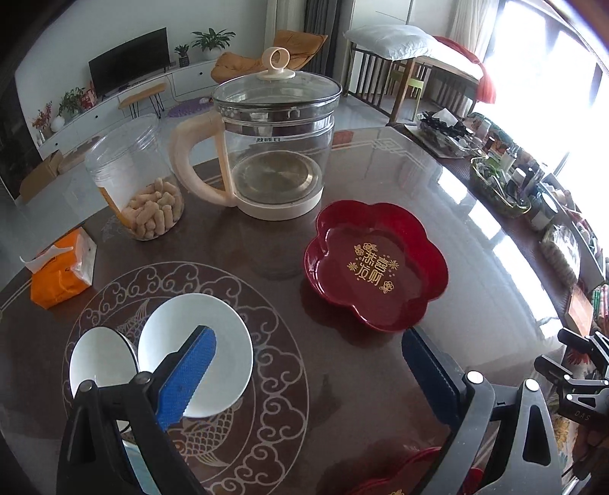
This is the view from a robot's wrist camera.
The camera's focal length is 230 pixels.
How far from the camera would you say the point at (474, 379) is, in centimeters? Roughly is fine. Use a full sentence.
Answer:
The distance between the lens and the point at (474, 379) is 6 cm.
Depth estimate for the point at (262, 212), please. Give it in centimeters. Roughly is fine. Use a full sentence.
Answer:
The photo places the point at (262, 212) at a depth of 31 cm.
Would you say the point at (498, 246) or the point at (426, 321) is farther from the camera? Use a full sentence.
Answer:
From the camera's viewpoint, the farther of the point at (498, 246) and the point at (426, 321) is the point at (498, 246).
Is the point at (263, 407) farther from the camera than the point at (388, 135), or is it the other way around? Use a full sentence.
Answer:
In terms of distance to the camera, between the point at (263, 407) and the point at (388, 135) the larger belongs to the point at (388, 135).
i need the depth for the point at (330, 294)
Give it in centimeters. Roughly is fine. Use a full sentence.
Answer:
Looking through the camera, the point at (330, 294) is about 27 cm away.
dist the point at (474, 379) to the point at (262, 212), in centimeters? Roughly is fine. Use a full sentence.
Answer:
Going straight from the point at (474, 379) to the point at (262, 212) covers 30 cm.
